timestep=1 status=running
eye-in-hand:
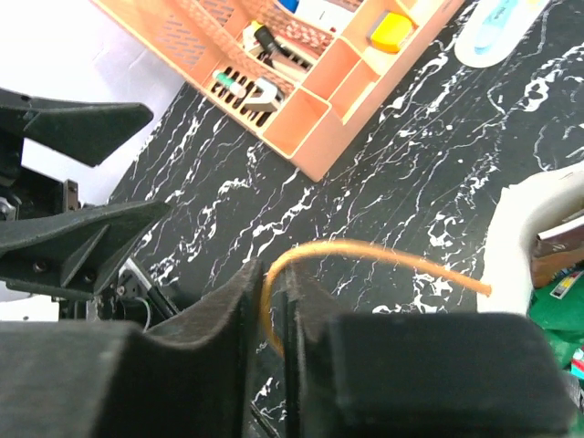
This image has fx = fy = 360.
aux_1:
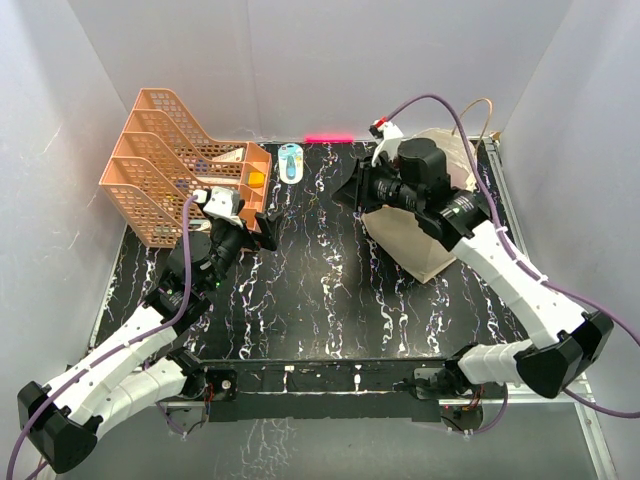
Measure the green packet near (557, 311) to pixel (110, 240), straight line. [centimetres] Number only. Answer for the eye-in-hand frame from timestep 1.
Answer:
32.2
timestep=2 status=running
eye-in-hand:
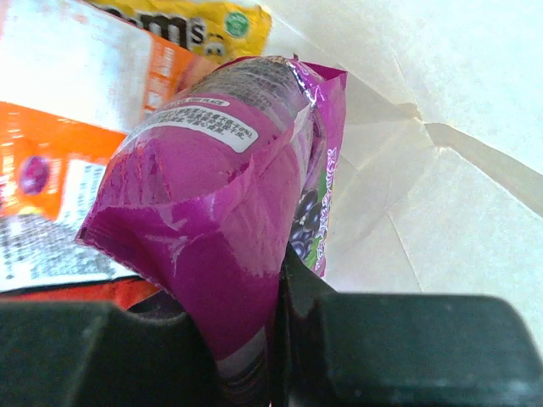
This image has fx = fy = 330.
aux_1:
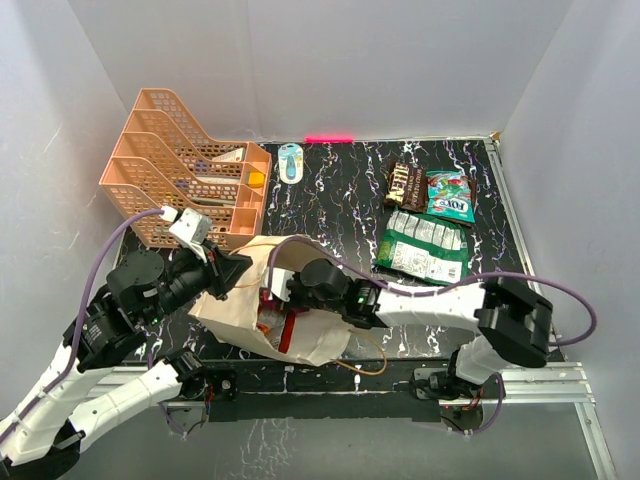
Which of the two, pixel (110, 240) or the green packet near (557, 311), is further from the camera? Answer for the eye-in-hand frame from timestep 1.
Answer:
green packet near (557, 311)
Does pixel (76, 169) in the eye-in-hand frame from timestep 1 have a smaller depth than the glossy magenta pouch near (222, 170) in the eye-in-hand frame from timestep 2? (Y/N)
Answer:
N
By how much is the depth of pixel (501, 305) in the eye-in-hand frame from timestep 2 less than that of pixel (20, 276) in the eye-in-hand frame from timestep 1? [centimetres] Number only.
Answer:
16.6
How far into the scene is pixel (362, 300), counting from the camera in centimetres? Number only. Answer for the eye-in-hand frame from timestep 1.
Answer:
44.7
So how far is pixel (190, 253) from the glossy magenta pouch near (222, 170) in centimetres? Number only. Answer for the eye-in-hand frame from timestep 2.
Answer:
2.2
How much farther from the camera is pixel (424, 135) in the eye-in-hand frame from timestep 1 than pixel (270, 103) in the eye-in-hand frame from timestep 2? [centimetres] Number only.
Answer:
34.4
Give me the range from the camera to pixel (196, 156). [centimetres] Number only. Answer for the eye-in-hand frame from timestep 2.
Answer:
8.1
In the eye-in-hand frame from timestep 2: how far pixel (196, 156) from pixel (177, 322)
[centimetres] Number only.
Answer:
3.8
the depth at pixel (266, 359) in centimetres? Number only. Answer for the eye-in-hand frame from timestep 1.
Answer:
48.6
